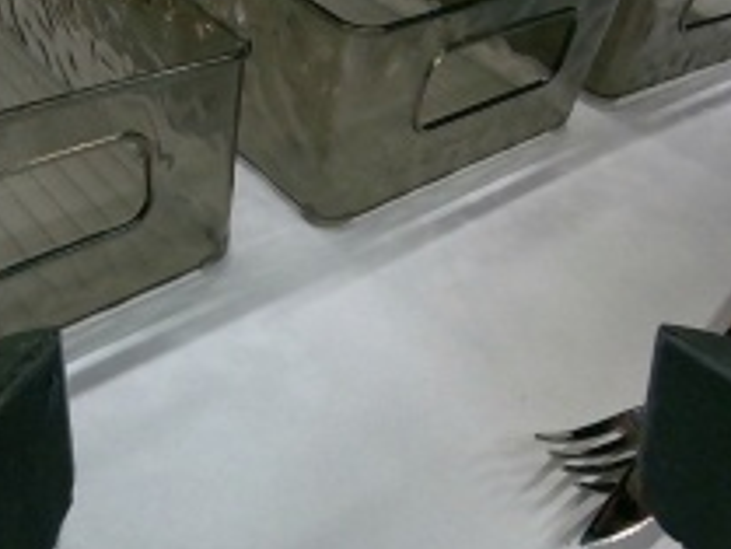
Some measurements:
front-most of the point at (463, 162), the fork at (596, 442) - The fork at (596, 442).
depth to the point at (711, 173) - 350 mm.
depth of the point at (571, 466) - 217 mm.
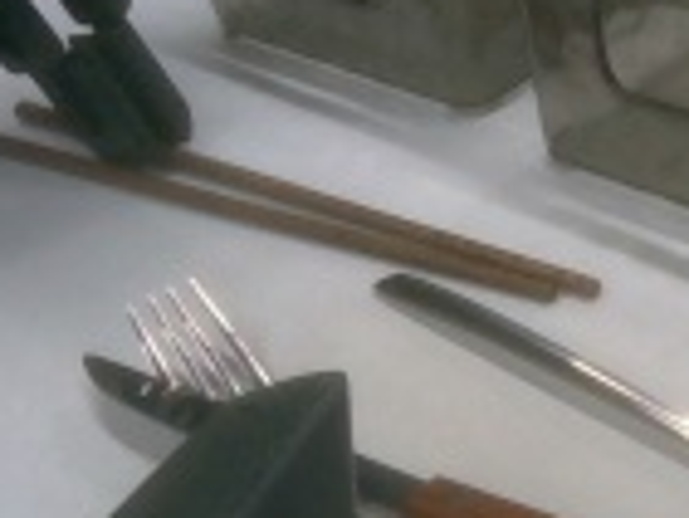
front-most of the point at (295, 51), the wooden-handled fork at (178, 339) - The wooden-handled fork at (178, 339).
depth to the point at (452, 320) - 270 mm.
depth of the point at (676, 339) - 245 mm.
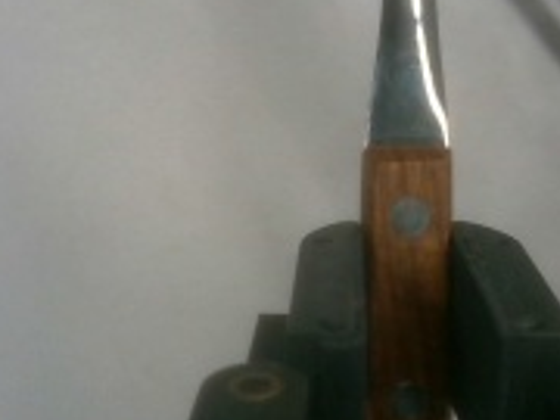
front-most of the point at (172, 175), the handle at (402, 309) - The handle at (402, 309).
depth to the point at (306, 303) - 77 mm.
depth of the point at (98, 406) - 165 mm.
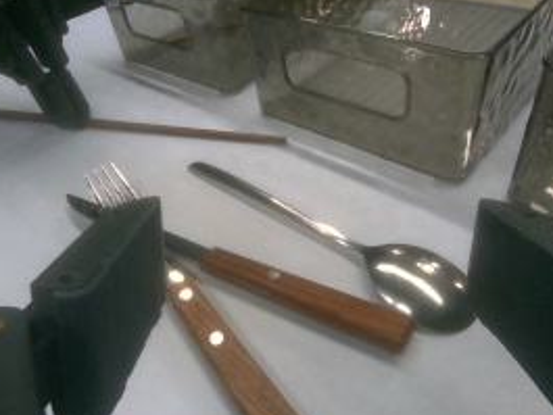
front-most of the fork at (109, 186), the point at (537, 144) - The point at (537, 144).
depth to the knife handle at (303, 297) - 193 mm.
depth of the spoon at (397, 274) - 209 mm.
